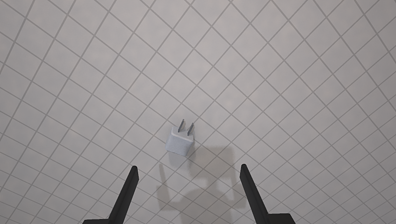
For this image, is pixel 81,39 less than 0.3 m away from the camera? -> yes
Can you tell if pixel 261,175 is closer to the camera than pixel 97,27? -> no
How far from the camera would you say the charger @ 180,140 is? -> 0.202 m
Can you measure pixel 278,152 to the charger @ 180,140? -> 0.146 m
